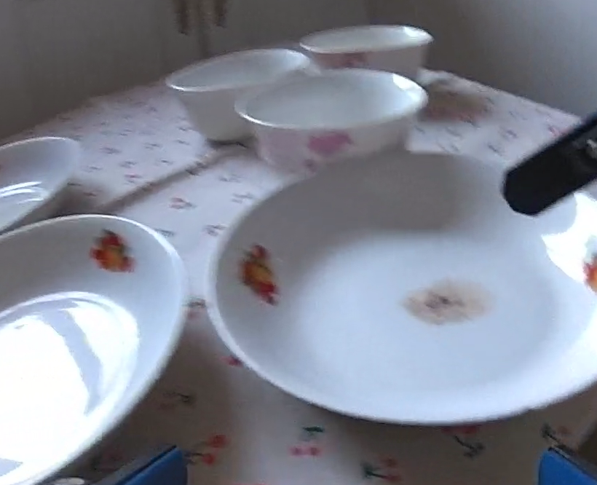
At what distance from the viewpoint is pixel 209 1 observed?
2.720 ft

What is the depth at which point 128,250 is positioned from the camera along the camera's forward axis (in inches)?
10.11

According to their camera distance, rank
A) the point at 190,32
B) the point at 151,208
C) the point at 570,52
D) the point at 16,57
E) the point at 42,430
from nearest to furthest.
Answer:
1. the point at 42,430
2. the point at 151,208
3. the point at 16,57
4. the point at 570,52
5. the point at 190,32

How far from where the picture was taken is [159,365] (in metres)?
0.175

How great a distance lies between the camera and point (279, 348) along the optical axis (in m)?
0.197

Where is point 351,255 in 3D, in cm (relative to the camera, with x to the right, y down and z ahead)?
(2.5, 0.6, 26.2)

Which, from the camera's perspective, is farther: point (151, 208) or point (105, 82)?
point (105, 82)

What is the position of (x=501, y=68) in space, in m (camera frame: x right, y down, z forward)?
(0.341, -0.315, 0.866)

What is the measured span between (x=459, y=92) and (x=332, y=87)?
0.163m

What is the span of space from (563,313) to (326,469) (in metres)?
0.119

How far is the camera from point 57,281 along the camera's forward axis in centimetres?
26.9

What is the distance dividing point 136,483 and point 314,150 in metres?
0.210

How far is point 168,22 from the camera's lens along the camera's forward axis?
0.809m

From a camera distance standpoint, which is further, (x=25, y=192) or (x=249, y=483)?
(x=25, y=192)

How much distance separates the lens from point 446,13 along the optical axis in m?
0.905

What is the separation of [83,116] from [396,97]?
362 mm

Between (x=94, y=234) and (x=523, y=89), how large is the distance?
0.798 m

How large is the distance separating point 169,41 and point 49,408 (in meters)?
0.745

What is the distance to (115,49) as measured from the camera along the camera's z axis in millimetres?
772

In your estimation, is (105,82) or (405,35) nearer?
(405,35)

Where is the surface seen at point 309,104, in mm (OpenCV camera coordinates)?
(6, -94, 361)

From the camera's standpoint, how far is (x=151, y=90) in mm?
589

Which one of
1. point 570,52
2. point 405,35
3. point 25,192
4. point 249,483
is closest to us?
point 249,483
